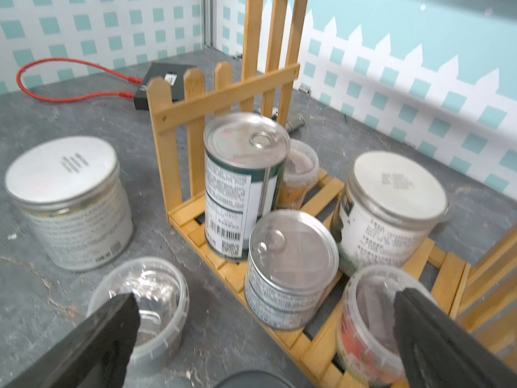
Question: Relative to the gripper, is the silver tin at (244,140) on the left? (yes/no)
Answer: yes

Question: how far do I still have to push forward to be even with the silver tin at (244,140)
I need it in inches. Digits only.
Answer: 6.2

